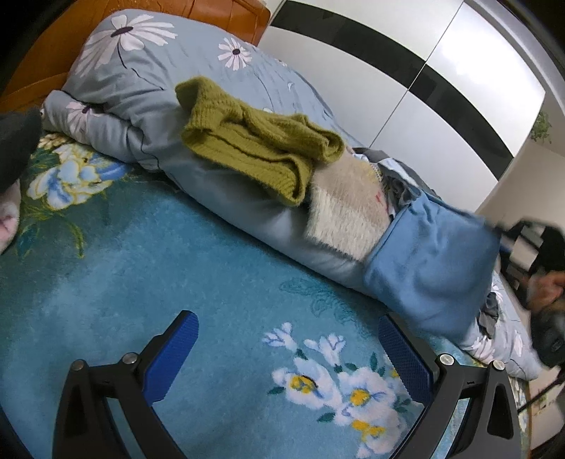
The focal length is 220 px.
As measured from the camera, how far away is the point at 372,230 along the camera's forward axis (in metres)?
0.25

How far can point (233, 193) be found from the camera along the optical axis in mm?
223

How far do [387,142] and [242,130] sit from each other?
135.0 cm

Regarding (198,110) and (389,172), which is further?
(389,172)

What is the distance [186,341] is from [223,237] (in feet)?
0.50

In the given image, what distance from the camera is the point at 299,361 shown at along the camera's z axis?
174 mm

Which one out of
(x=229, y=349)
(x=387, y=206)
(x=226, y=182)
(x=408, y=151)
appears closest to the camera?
(x=229, y=349)

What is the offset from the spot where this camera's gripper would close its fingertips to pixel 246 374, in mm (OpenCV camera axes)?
(-31, 66, 17)

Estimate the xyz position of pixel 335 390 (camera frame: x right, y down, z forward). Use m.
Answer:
(0.045, 0.132, 0.163)

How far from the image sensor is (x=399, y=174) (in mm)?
258

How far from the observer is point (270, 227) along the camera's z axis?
9.14 inches

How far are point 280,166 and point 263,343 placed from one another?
17.2cm

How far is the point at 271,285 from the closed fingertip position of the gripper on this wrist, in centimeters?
9.1

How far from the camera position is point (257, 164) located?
0.700 ft

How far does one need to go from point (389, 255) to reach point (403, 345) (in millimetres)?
173

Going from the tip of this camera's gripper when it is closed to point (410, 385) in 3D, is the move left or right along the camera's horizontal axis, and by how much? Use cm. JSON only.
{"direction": "right", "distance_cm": 5.3}

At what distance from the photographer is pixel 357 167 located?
25.9cm

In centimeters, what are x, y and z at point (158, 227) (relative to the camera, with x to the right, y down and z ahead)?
(-13.7, -2.0, 20.2)

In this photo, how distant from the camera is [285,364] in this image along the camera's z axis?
0.17 meters

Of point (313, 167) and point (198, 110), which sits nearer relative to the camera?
point (198, 110)

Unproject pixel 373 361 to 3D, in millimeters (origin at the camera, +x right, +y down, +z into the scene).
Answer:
(96, 127, 200)

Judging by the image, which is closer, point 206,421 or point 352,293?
point 206,421

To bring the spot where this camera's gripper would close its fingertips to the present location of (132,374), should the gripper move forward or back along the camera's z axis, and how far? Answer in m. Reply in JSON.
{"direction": "back", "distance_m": 0.079}

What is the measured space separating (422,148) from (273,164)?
4.886ft

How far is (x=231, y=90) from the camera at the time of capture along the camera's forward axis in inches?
16.81

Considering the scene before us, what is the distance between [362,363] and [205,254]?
19.9 cm

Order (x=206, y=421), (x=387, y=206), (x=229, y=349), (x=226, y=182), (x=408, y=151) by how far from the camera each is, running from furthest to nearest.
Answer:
(x=408, y=151)
(x=387, y=206)
(x=226, y=182)
(x=229, y=349)
(x=206, y=421)
